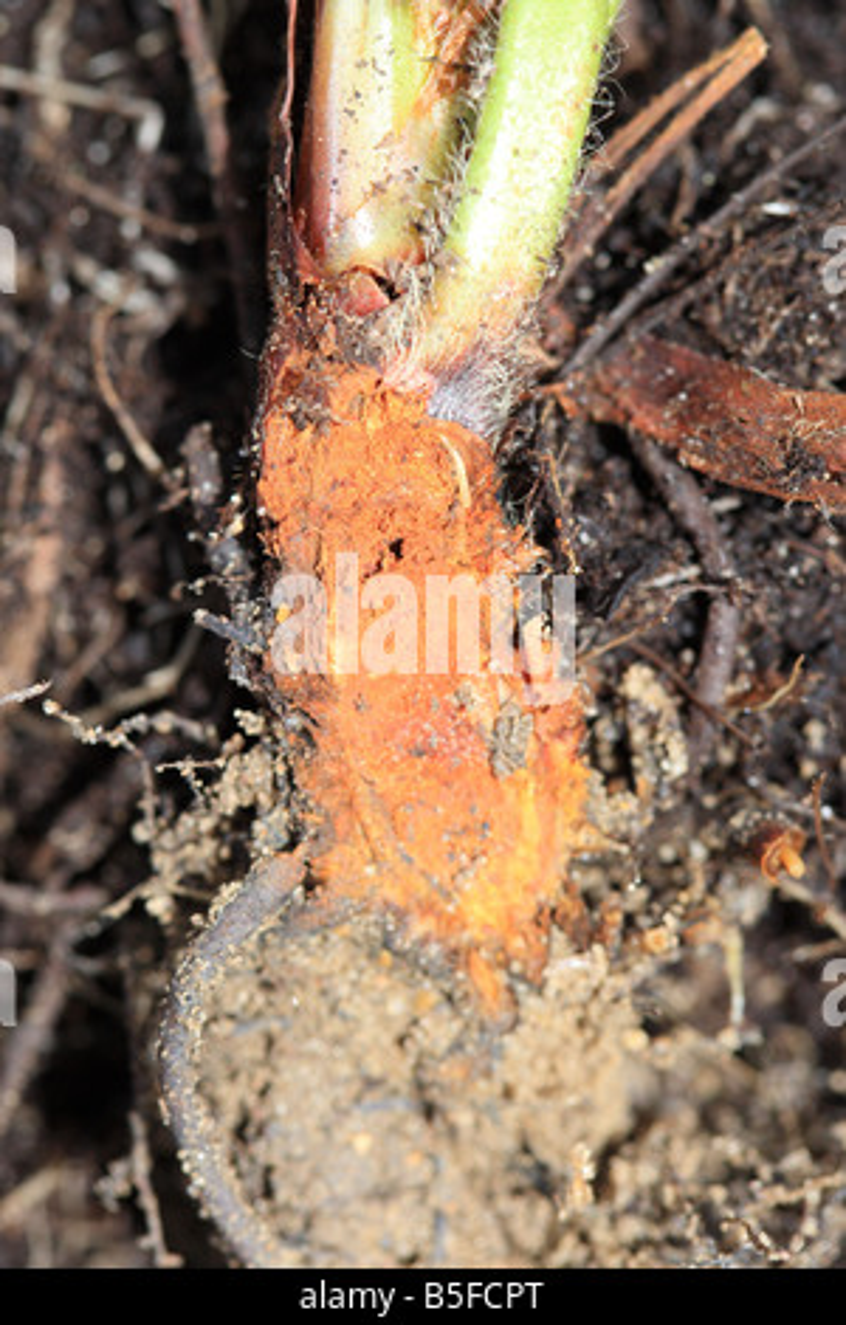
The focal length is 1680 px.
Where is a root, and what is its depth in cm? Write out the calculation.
Location: (190, 1041)
Opposite edges: (232, 1250), (252, 872)
Apparent size = √((252 − 232)² + (1250 − 872)²) = 379 px
Physical size ≈ 2.2 cm
Depth = focal length × physical size ÷ apparent size = 1680 × 2.2 ÷ 379 = 9.8 cm
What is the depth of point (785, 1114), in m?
0.120
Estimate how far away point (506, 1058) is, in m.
0.104
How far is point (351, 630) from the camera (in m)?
0.093
